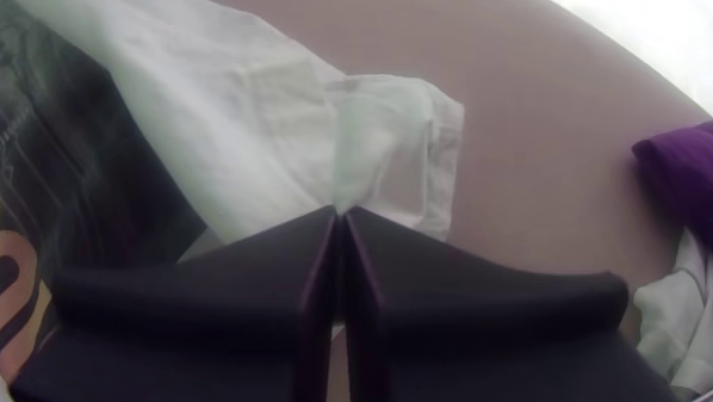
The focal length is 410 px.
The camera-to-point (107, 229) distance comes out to 21.4cm.
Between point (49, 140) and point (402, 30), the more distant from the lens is point (402, 30).
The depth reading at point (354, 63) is 28.0cm.
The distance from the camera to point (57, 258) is 19.9cm.
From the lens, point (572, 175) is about 27.5cm away.
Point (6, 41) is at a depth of 23.9cm.
